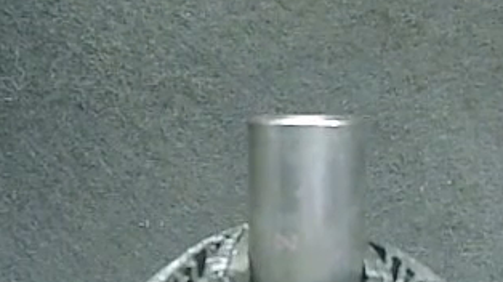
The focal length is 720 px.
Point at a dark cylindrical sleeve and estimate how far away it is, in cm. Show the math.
Pixel: (305, 186)
Opposite edges: (250, 233), (364, 233)
Size in pixels = 364 - 250 = 114 px
Real size ≈ 1.8 cm
Depth = focal length * real size / size in pixels = 720 * 1.8 / 114 = 11.4 cm
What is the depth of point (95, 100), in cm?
24.1
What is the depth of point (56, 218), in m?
0.24
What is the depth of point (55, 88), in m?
0.24
